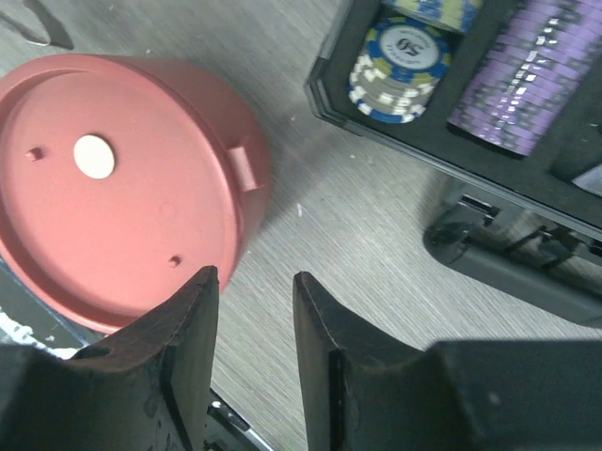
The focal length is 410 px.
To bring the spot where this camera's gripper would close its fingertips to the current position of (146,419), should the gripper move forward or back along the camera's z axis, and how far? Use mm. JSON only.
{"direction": "back", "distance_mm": 92}

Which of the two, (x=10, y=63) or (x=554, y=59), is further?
(x=10, y=63)

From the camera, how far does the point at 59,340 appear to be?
1.186ft

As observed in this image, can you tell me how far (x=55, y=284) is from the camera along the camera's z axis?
8.59 inches

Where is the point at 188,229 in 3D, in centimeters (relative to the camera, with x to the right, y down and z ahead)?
(-5.6, 0.2, 19.8)

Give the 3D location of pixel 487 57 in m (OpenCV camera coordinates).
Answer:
(0.081, -0.073, 0.186)

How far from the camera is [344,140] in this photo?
10.31 inches

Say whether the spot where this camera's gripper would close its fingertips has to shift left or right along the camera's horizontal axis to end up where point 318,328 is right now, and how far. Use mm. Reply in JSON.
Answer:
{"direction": "right", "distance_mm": 21}

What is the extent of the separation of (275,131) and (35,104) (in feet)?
0.451

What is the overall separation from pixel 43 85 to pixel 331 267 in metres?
0.207

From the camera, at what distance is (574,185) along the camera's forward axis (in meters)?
0.208

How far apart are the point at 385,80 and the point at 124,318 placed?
0.601ft

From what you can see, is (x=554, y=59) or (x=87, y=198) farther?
(x=87, y=198)

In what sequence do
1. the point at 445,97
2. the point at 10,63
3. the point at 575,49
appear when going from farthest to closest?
the point at 10,63
the point at 445,97
the point at 575,49

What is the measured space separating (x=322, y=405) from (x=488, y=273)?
0.211 meters

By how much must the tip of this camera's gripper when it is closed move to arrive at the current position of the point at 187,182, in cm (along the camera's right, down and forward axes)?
(-3.6, -4.0, 4.0)

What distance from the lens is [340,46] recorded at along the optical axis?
7.68 inches

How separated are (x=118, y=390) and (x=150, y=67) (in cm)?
16.6

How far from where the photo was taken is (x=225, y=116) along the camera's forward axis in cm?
20.0

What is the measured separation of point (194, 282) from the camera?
12.4cm

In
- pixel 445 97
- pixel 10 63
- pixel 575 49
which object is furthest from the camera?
pixel 10 63

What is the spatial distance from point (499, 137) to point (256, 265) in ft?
0.599

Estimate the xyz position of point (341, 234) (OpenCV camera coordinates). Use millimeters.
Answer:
(27, 6, 286)

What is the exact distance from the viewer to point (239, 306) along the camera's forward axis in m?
0.321

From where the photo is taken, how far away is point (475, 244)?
0.253 meters

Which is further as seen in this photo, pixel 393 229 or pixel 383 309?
pixel 383 309

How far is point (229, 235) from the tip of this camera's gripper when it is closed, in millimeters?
51
